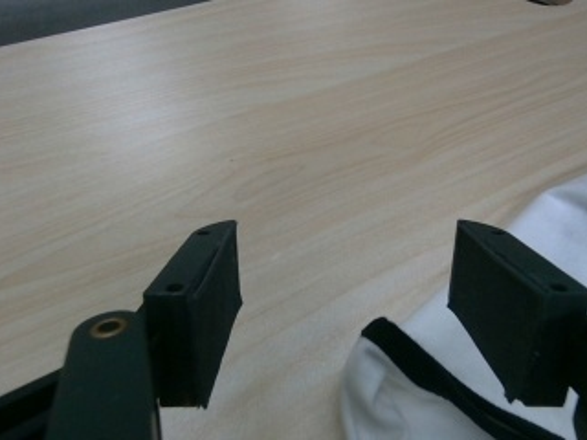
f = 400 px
The difference in camera distance, pixel (397, 162) minus pixel (30, 288), is 3.7 centimetres.
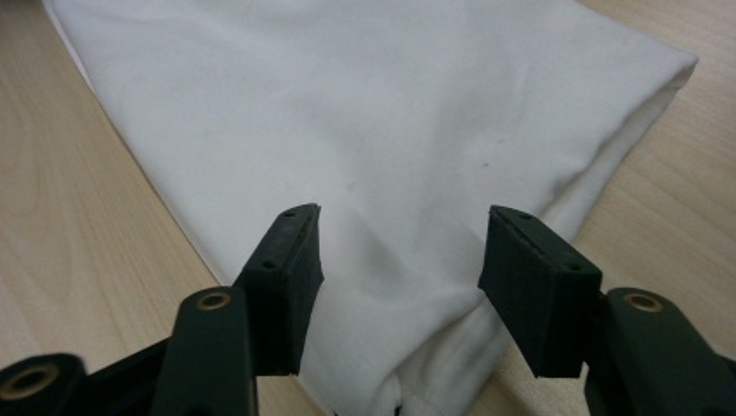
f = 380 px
The difference in camera distance, pixel (84, 345) minus pixel (32, 368), is 7.0 centimetres.
